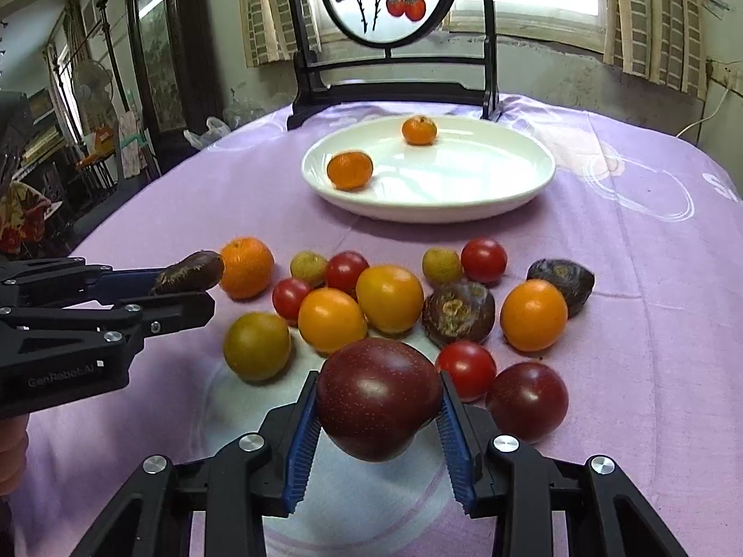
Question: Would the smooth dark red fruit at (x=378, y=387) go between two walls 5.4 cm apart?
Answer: yes

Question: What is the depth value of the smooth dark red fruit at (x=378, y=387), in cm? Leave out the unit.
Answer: 9.2

